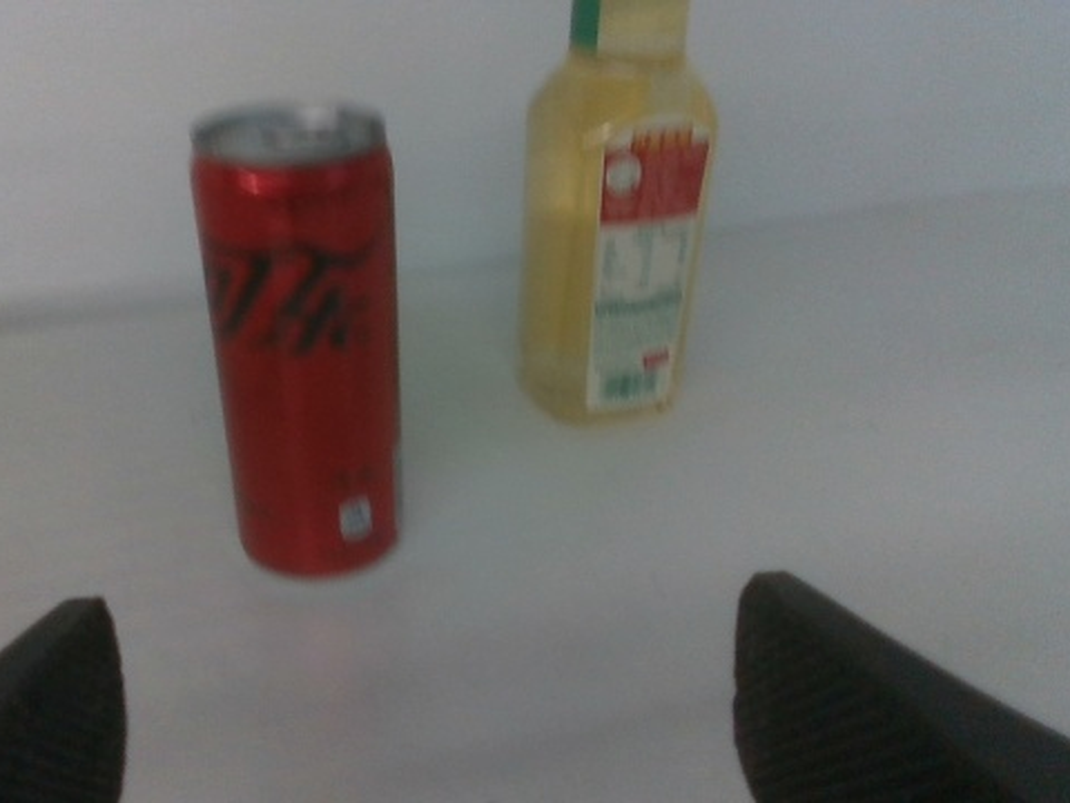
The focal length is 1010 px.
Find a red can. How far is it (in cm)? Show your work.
Location: (295, 335)
Endpoints: (214, 349), (395, 329)
Apparent size = sqrt((395 - 214)^2 + (349 - 329)^2) = 182 px
Actual size ≈ 5.4 cm
Distance = focal length * actual size / apparent size = 1010 * 5.4 / 182 = 30.0 cm
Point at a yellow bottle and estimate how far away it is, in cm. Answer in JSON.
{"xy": [618, 224], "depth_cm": 37.4}
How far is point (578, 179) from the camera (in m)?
0.373
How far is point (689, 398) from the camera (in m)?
0.458
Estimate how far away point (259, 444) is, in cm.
31.0
